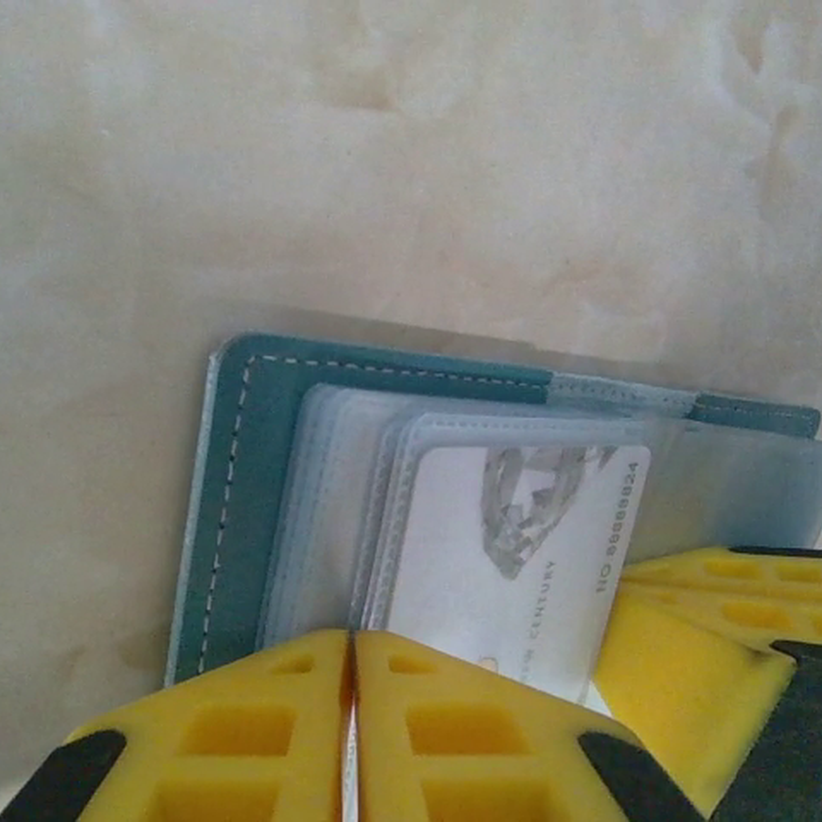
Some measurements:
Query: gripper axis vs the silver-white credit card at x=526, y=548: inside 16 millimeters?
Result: No
